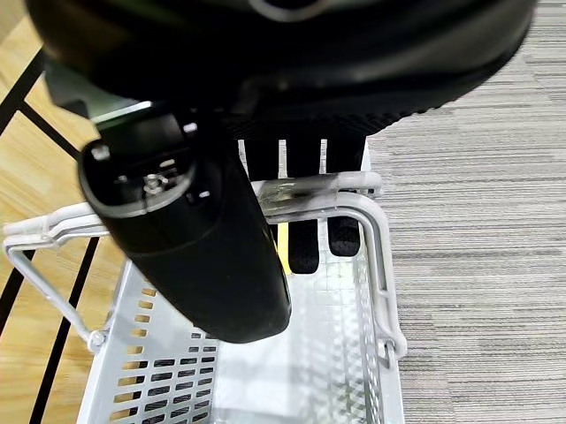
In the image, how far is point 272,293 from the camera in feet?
0.317

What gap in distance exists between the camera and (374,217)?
10.8 cm

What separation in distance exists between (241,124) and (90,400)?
28.1 cm

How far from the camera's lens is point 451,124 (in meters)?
0.843

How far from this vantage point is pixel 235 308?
9.0cm

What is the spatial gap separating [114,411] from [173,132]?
0.297 metres

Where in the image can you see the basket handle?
(357, 199)

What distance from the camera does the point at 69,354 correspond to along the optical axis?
1.229 ft

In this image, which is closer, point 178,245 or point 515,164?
point 178,245

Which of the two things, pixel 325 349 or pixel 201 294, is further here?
pixel 325 349

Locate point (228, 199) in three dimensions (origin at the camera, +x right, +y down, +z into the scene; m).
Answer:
(-0.013, -0.005, 0.065)

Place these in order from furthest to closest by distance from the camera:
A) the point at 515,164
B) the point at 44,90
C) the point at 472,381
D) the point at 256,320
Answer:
the point at 515,164 > the point at 472,381 > the point at 44,90 > the point at 256,320

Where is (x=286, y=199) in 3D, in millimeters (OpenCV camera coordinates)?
(2, -8, 102)

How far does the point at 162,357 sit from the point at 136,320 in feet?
0.199

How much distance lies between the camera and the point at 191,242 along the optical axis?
64mm

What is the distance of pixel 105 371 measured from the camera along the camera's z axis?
237mm

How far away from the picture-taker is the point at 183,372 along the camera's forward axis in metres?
0.333

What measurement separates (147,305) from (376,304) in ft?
0.825
